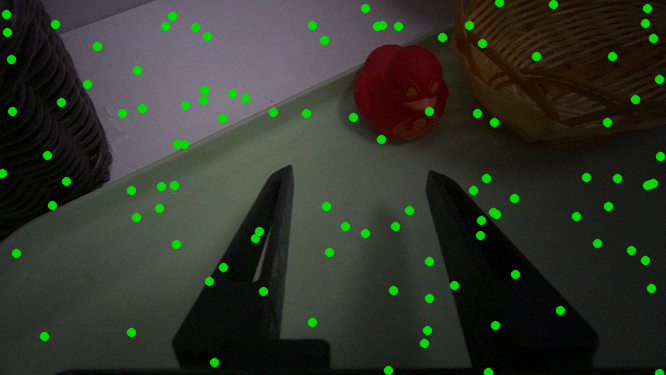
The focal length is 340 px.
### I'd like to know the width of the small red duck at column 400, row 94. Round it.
From the image, the width of the small red duck at column 400, row 94 is estimated at 4 centimetres.

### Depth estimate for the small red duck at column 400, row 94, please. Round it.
The small red duck at column 400, row 94 appears at a camera distance of 14 centimetres.

